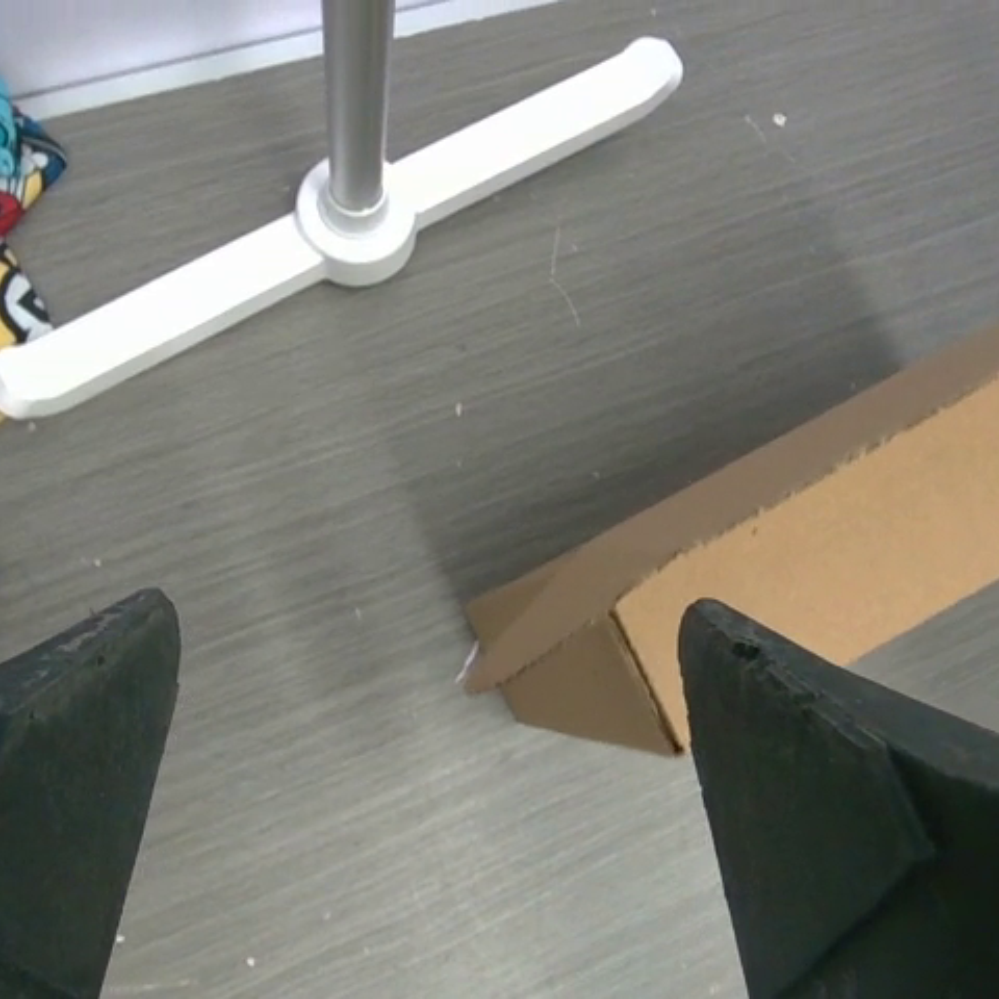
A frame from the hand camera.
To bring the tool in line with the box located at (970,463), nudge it right.
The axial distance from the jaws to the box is 10.3 cm.
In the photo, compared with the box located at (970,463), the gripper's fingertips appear lower.
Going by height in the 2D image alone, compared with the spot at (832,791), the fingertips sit higher.
